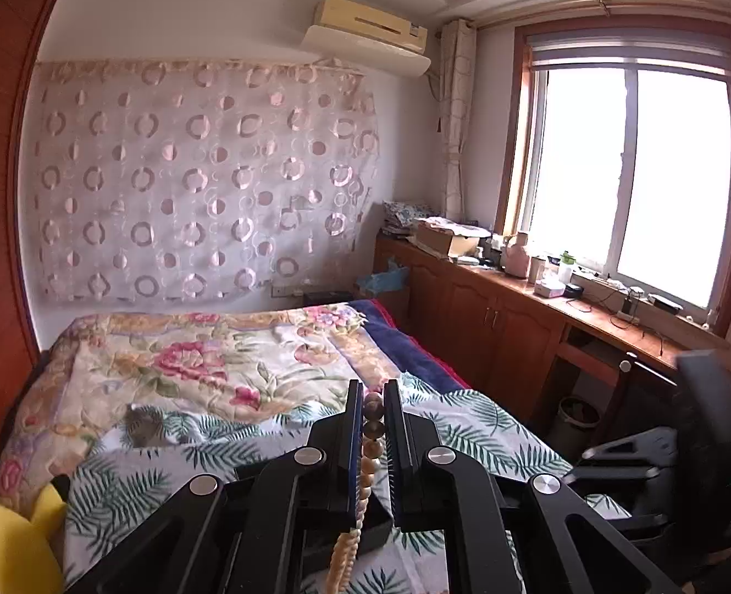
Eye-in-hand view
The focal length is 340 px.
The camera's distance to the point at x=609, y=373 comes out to 1.0 m.
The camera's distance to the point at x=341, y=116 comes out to 2.0 m.
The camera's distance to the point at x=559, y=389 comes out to 1.4 m.
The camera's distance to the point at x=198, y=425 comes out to 0.7 m.
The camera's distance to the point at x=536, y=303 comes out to 1.4 m.
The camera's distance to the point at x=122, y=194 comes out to 1.5 m.
